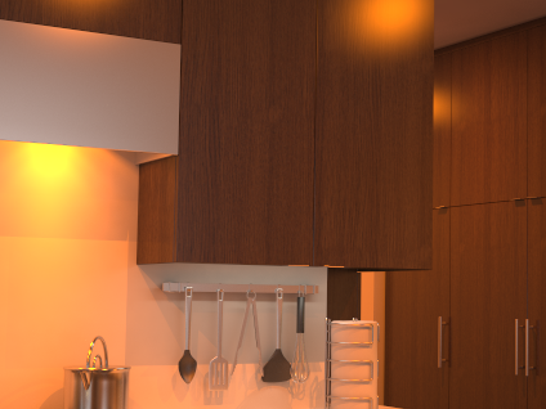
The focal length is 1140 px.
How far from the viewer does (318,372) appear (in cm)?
378

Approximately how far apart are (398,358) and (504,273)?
99 cm

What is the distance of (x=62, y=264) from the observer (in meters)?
3.41

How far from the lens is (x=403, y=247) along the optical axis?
3.61 meters

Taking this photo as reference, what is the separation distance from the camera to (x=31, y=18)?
310cm

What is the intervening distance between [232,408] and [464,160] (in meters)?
2.42

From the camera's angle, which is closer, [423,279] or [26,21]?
[26,21]

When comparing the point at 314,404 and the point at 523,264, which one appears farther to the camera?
the point at 523,264

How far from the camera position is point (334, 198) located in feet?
11.5

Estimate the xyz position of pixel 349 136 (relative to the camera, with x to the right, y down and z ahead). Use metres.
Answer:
(0.24, -0.21, 3.54)

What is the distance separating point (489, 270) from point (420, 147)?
1.88 m

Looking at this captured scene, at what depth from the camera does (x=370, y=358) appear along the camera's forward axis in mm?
3487

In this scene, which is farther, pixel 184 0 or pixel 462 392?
pixel 462 392

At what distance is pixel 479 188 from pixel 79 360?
8.74ft

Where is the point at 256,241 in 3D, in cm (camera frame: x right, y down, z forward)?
(-5, 11, 337)

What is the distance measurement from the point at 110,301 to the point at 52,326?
0.61 ft

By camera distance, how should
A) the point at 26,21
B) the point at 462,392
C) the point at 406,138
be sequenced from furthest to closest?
the point at 462,392 → the point at 406,138 → the point at 26,21

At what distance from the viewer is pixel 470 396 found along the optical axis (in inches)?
215

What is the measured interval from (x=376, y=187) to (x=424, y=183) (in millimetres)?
184

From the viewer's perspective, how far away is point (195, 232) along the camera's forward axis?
129 inches

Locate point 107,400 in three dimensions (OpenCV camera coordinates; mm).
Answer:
(-453, 542, 3194)

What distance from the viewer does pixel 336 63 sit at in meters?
3.53

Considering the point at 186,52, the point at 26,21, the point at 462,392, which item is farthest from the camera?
the point at 462,392
